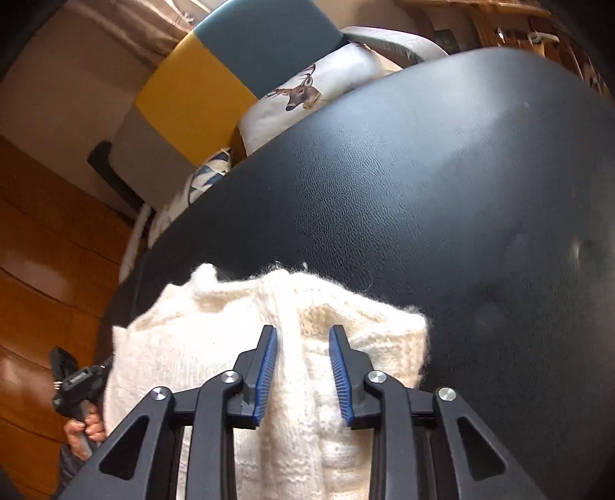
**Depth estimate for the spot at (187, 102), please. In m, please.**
Estimated at 0.634 metres.

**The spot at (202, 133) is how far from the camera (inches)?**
It's 28.9 inches away.

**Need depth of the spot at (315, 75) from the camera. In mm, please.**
About 490 millimetres from the camera.

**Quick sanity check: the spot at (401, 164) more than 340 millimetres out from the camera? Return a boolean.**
False

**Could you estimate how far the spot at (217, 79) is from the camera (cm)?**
I'd say 59.2 centimetres.

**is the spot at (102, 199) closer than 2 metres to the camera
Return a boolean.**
True

